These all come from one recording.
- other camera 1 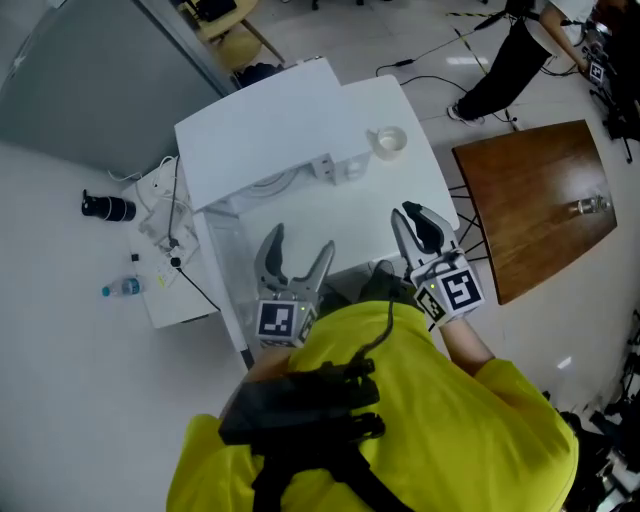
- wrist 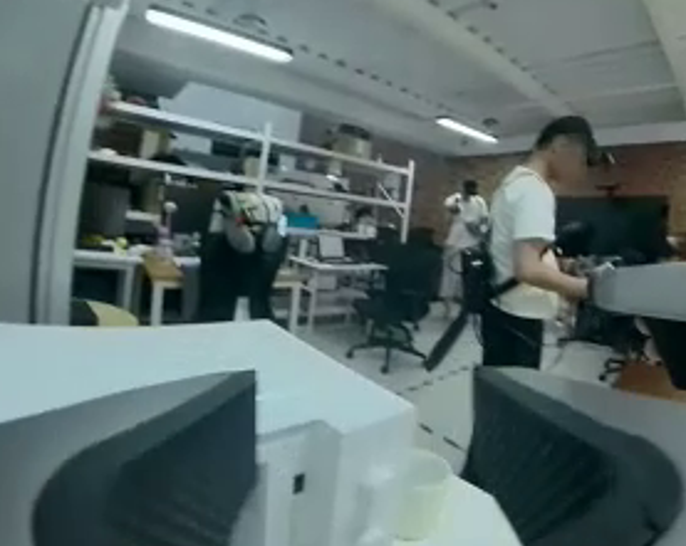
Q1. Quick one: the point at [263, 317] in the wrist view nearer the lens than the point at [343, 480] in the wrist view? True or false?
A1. False

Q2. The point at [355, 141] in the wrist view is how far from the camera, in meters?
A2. Depth: 3.97 m.

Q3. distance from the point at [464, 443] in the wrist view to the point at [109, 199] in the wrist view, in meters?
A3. Around 2.78 m, point to point.

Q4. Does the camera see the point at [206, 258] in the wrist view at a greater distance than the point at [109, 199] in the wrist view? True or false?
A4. False

